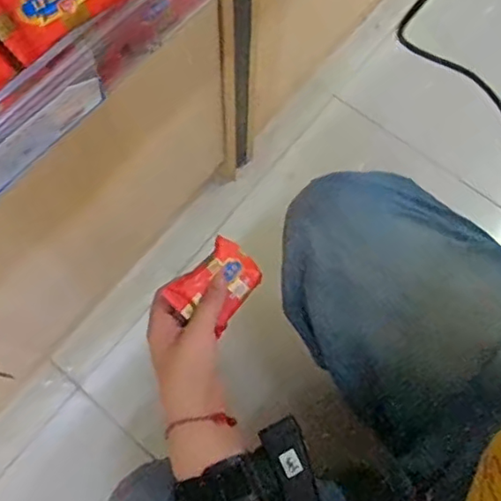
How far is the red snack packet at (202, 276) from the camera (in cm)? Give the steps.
Edges: (181, 322), (248, 255)
Physical span ≈ 8.5 cm
Span in the image = √((248 − 181)² + (322 − 255)²) = 95 px
Focal length ≈ 560 px
Distance from the camera = focal length × physical span / span in the image = 560 × 8.5 / 95 = 50.1 cm
